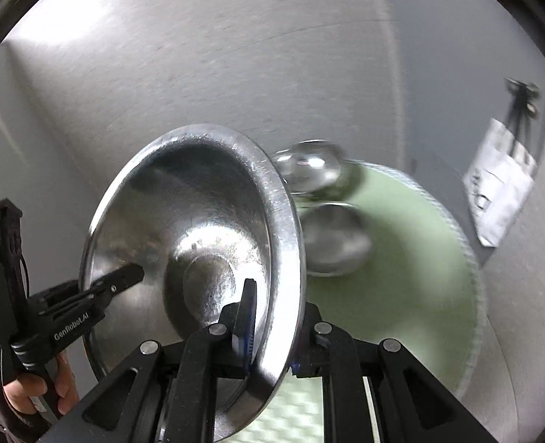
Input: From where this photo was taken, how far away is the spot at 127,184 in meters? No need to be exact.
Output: Approx. 0.16 metres
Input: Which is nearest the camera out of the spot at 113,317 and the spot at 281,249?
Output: The spot at 281,249
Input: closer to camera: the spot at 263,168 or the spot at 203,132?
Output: The spot at 263,168
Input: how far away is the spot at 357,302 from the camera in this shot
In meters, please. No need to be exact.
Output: Approx. 0.25 metres
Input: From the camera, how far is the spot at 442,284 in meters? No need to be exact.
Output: Approx. 0.22 metres
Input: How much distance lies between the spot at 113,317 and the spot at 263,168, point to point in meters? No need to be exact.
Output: Approx. 0.18 metres
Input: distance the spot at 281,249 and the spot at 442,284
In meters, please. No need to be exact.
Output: Approx. 0.26 metres
